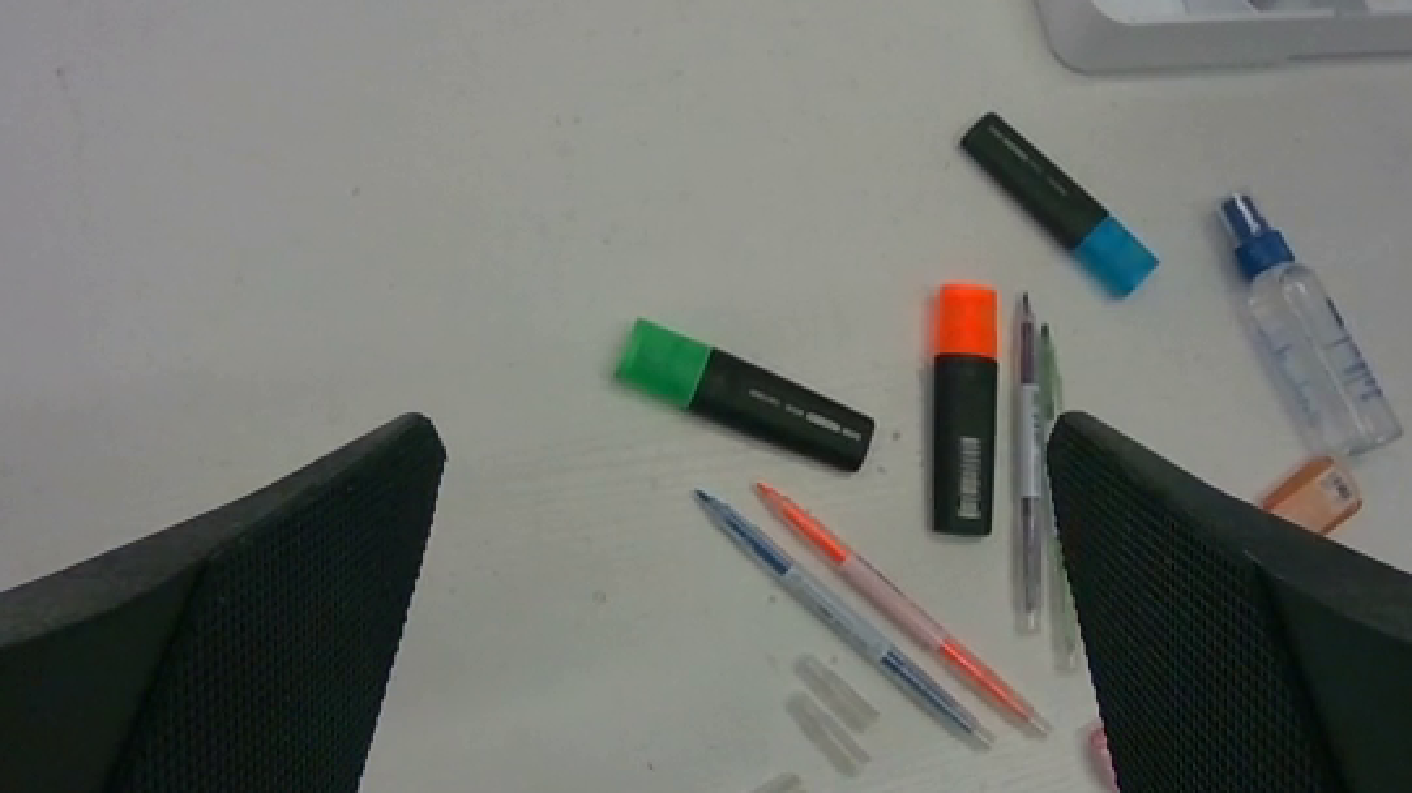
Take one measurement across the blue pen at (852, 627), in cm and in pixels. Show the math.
Real span ≈ 14.7 cm
Endpoints: (695, 495), (990, 744)
Apparent span = sqrt((990 - 695)^2 + (744 - 495)^2) = 386 px
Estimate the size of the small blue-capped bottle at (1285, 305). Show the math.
Real span ≈ 12.8 cm
Endpoints: (1226, 198), (1365, 450)
Apparent span = sqrt((1365 - 1226)^2 + (450 - 198)^2) = 288 px
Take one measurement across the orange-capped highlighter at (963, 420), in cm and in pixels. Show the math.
Real span ≈ 10.4 cm
Endpoints: (960, 533), (968, 285)
Apparent span = sqrt((968 - 960)^2 + (533 - 285)^2) = 248 px
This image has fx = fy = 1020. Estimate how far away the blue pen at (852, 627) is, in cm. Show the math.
Depth = focal length * real span / apparent span = 1020 * 14.7 / 386 = 38.8 cm
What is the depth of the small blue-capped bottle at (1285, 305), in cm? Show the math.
Depth = focal length * real span / apparent span = 1020 * 12.8 / 288 = 45.3 cm
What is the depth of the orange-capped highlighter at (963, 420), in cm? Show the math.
Depth = focal length * real span / apparent span = 1020 * 10.4 / 248 = 42.8 cm
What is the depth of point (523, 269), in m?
0.41
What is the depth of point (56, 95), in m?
0.40
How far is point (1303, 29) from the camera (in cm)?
51.0
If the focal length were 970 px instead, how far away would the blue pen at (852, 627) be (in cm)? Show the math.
Depth = focal length * real span / apparent span = 970 * 14.7 / 386 = 36.9 cm
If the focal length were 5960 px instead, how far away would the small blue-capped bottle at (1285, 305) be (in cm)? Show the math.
Depth = focal length * real span / apparent span = 5960 * 12.8 / 288 = 264.9 cm
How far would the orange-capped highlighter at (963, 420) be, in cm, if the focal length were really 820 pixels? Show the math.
Depth = focal length * real span / apparent span = 820 * 10.4 / 248 = 34.4 cm
